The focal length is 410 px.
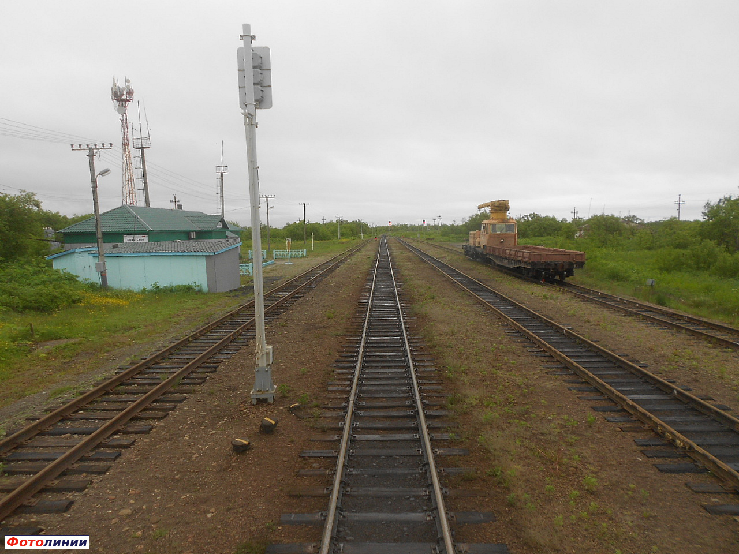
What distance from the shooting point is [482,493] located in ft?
14.1

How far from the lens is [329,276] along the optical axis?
23953mm

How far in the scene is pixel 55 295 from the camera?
47.0 ft

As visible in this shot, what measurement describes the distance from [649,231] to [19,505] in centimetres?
4408

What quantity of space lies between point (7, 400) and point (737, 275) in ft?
86.3

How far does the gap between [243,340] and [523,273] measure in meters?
16.3

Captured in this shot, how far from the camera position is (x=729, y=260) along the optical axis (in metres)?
19.4

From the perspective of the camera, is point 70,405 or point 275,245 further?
point 275,245

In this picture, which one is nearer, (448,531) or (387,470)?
(448,531)

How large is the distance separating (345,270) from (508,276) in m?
10.3

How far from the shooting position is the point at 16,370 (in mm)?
8531

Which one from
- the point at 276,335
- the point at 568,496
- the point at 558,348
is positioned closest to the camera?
the point at 568,496

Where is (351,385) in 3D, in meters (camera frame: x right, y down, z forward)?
(-0.31, 1.89, 7.13)

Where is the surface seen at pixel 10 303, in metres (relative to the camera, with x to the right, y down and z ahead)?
(-12.07, 0.90, 13.69)

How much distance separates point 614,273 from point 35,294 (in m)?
25.1

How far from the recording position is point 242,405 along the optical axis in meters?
6.58

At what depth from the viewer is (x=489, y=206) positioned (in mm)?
27656

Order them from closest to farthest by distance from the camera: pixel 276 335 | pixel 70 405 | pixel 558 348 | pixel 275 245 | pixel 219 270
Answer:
pixel 70 405
pixel 558 348
pixel 276 335
pixel 219 270
pixel 275 245

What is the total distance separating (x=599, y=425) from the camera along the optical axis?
5785 mm

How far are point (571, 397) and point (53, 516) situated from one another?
23.0 ft

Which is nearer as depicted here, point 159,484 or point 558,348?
point 159,484

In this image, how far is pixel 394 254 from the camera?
43.5m

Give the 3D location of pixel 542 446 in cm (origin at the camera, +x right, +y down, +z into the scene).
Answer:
(223, 219, 527)
